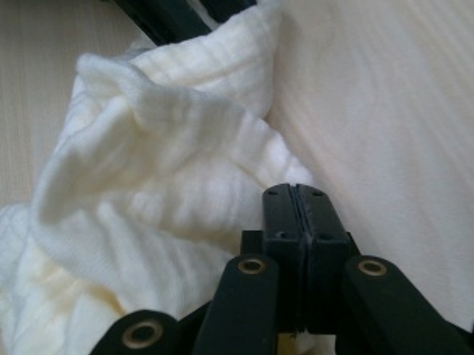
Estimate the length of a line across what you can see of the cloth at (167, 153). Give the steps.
Actual size ≈ 13.8 cm
Endpoints: (4, 342), (279, 24)
Size in pixels = √((279 − 4)² + (342 − 24)²) = 420 px
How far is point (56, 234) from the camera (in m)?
0.087
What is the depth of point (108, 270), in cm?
8.8
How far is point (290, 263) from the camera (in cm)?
7.7
